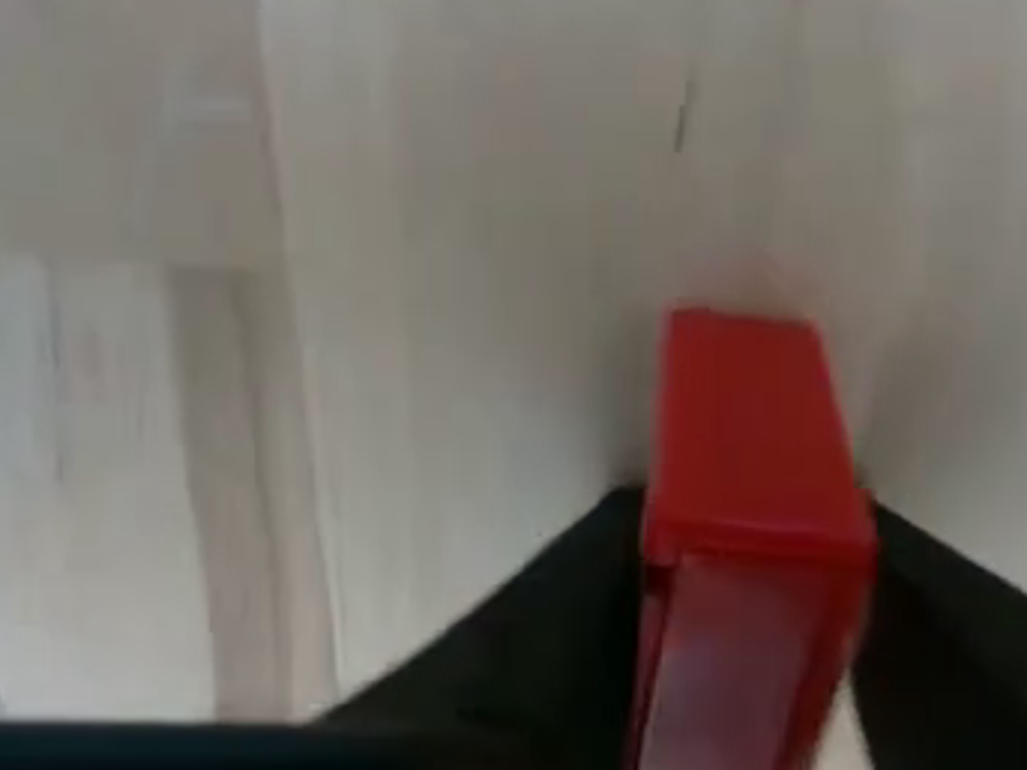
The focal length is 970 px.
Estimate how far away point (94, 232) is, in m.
0.09
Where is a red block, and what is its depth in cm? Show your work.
Position in the image: (735, 564)
Endpoints: (644, 600), (865, 619)
Size in the image = √((865 − 644)² + (619 − 600)²) = 222 px
True size ≈ 1.7 cm
Depth = focal length × true size / size in the image = 970 × 1.7 / 222 = 7.4 cm
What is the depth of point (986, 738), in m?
0.07
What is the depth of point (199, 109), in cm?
8.5
